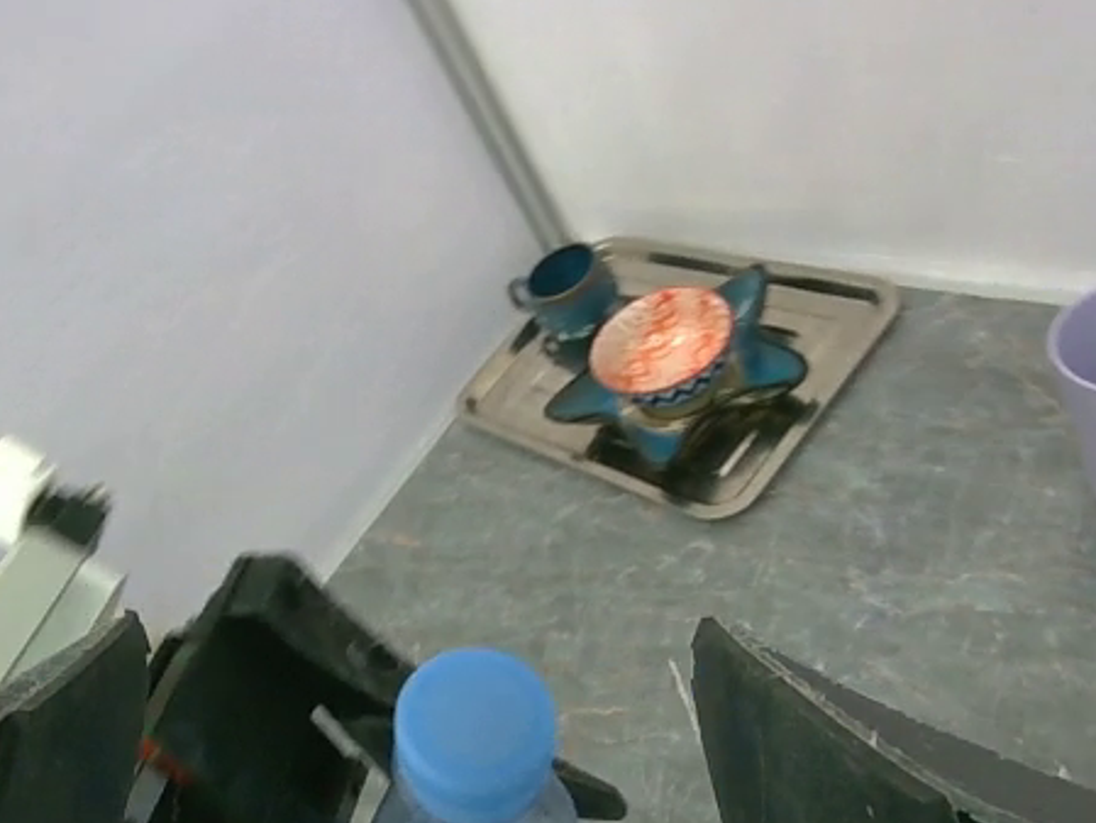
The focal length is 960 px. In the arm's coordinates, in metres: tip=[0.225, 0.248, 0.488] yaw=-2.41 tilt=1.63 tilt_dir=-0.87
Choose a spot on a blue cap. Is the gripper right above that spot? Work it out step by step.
Blue cap: at (477, 711)
Where the gripper would land: below the picture
Gap right in the picture ≈ -0.011 m
Gap up in the picture ≈ 0.014 m
Picture right, in the arm's axes = (cos(yaw), sin(yaw)) = (cos(-2.41), sin(-2.41)) = (-0.744, -0.668)
Picture up, in the arm's axes = (-sin(yaw), cos(yaw)) = (0.668, -0.744)
Move = gap right × picture right + gap up × picture up = -0.011 × (-0.744, -0.668) + 0.014 × (0.668, -0.744) = (0.018, -0.003) m
Goal = tip + move = (0.225, 0.248) + (0.018, -0.003) = (0.243, 0.245) m
Length of the move = √(0.018² + (-0.003)²) = 0.018 m
Lined up (within 0.02 m)? 0.018 < 0.02, so yes
